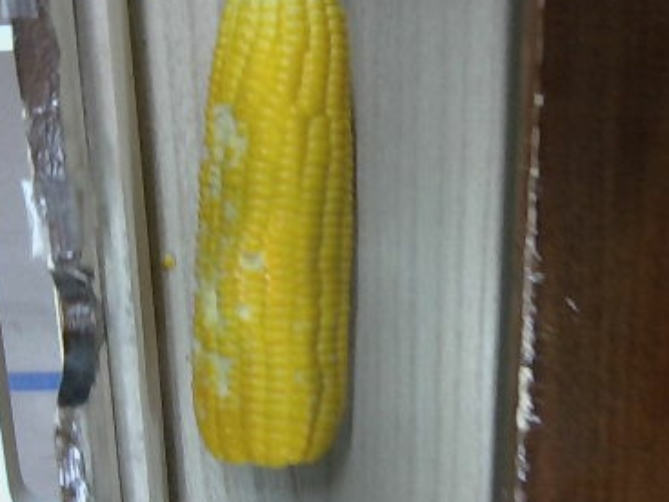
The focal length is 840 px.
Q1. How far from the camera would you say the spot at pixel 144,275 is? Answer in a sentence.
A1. The camera sees the spot at pixel 144,275 at a depth of 25.8 cm.

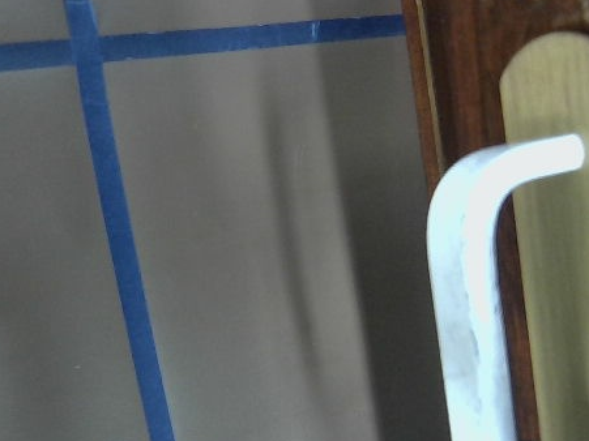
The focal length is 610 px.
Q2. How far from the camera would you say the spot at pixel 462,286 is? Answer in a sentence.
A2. The camera sees the spot at pixel 462,286 at a depth of 13.6 cm.

